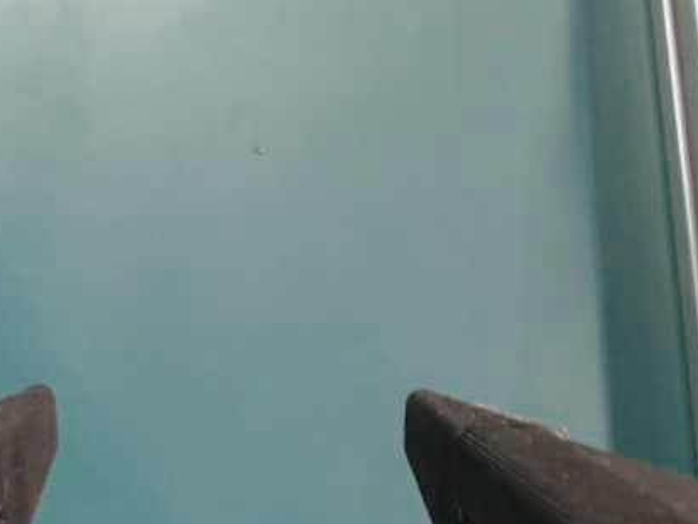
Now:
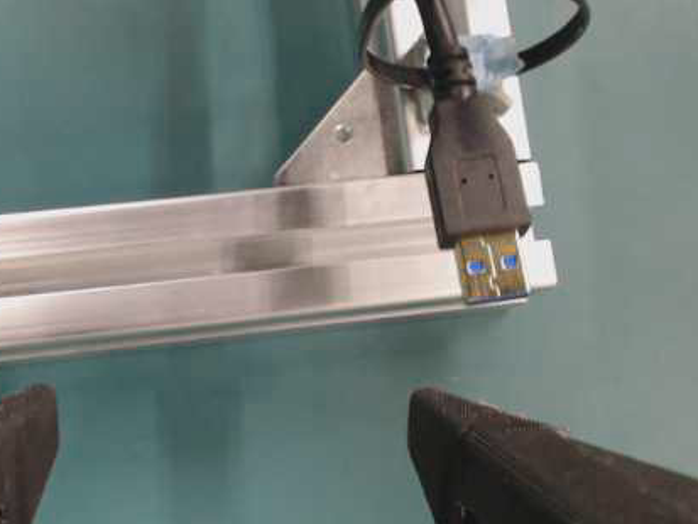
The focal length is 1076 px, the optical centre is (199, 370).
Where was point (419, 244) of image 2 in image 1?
out of view
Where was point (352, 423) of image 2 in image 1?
out of view
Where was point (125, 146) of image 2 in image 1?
out of view
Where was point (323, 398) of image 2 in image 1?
out of view
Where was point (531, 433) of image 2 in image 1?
on the gripper
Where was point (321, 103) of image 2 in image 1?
out of view
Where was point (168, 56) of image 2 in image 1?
hidden
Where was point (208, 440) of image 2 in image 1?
out of view
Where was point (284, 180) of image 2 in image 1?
out of view
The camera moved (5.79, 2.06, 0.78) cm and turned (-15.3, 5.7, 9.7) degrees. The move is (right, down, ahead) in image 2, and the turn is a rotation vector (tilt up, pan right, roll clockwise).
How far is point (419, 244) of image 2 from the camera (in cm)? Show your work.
Same point in image 1: out of view, so can't triangulate
Depth ≈ 24.8 cm
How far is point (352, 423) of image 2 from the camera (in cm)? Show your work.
Same point in image 1: out of view, so can't triangulate
Depth ≈ 26.6 cm
